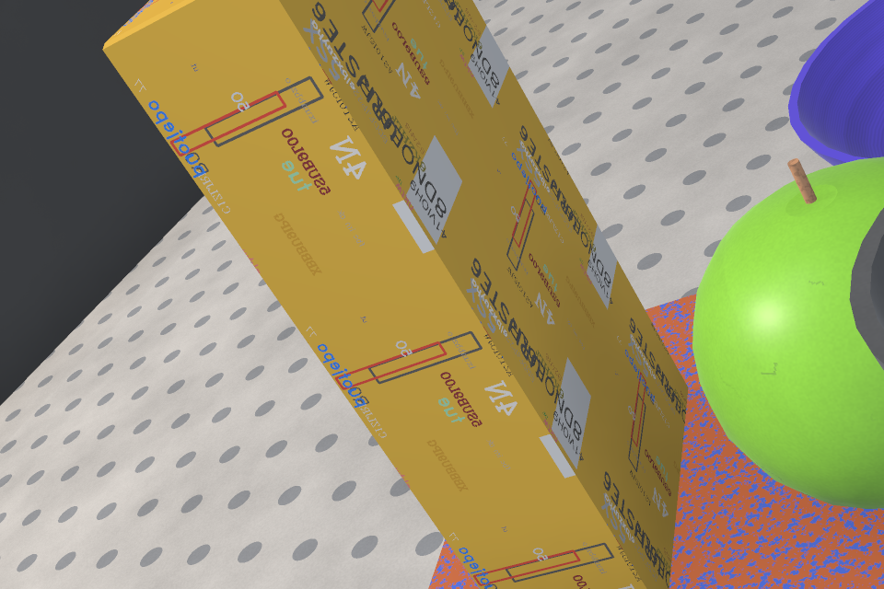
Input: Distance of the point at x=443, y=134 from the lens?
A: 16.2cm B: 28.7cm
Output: B: 28.7cm
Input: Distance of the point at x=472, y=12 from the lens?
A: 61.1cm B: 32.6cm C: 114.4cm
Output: B: 32.6cm
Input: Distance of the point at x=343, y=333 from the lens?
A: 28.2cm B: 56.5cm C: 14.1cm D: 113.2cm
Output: A: 28.2cm
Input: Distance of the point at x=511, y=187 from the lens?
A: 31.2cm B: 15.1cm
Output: A: 31.2cm
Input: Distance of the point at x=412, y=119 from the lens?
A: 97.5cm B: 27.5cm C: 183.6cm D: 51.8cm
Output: B: 27.5cm
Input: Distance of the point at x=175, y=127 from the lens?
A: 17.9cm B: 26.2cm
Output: B: 26.2cm
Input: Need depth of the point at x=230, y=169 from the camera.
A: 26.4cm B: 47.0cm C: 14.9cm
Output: A: 26.4cm
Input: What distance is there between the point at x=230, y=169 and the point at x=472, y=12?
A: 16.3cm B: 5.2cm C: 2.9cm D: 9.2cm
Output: D: 9.2cm
